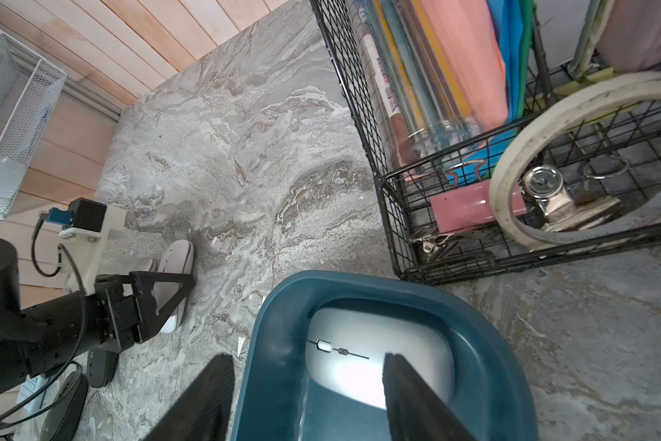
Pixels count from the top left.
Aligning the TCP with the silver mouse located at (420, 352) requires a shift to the right.
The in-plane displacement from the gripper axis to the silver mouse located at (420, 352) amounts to 2.8 in to the right and 2.7 in down.
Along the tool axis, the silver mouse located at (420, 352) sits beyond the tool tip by 2.3 in.
